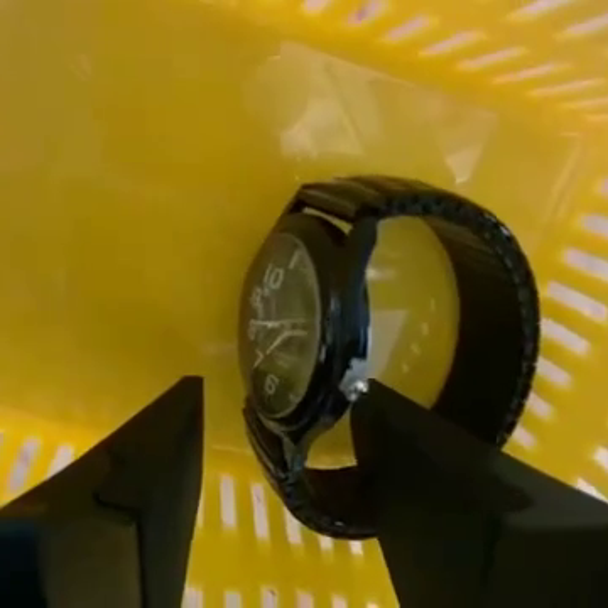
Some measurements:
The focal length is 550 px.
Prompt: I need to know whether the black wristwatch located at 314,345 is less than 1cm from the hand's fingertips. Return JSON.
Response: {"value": false}

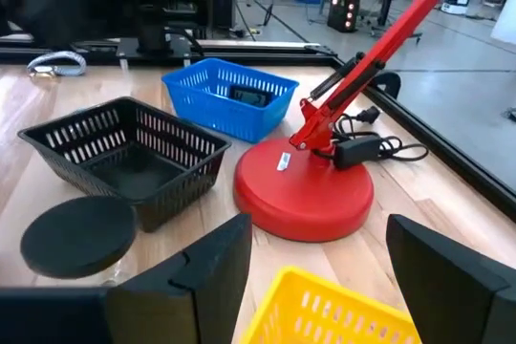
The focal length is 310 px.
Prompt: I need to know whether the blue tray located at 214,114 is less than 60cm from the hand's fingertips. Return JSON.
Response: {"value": true}

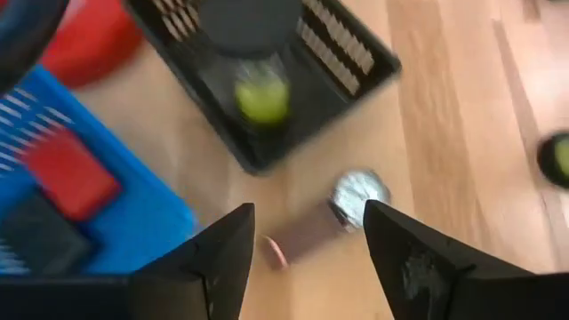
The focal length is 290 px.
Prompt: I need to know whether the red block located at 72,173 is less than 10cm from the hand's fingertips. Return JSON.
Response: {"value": false}

